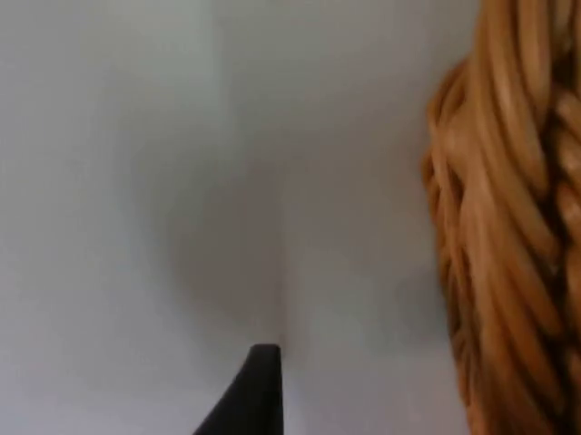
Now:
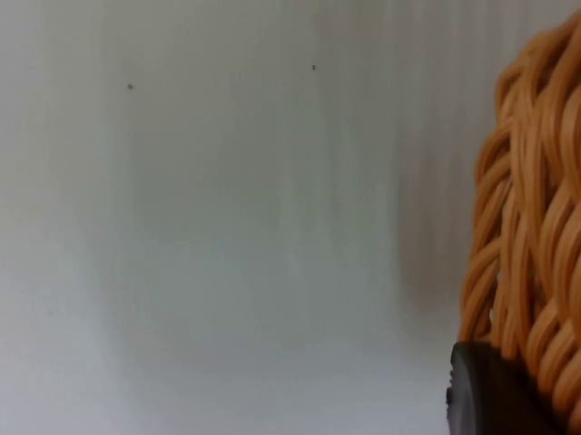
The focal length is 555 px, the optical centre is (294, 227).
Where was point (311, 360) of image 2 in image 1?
out of view
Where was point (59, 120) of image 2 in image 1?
out of view
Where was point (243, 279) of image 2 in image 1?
out of view
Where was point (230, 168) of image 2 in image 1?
out of view
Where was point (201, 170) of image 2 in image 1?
out of view
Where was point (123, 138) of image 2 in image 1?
out of view
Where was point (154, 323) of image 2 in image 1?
out of view
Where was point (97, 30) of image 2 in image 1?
out of view
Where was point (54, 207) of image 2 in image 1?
out of view
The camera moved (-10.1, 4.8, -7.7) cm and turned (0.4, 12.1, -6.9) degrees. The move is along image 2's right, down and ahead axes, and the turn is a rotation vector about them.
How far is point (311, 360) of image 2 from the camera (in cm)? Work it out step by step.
Same point in image 1: out of view, so can't triangulate
Estimated depth ≈ 20.8 cm
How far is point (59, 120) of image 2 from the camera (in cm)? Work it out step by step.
Same point in image 1: out of view, so can't triangulate
Estimated depth ≈ 14.8 cm
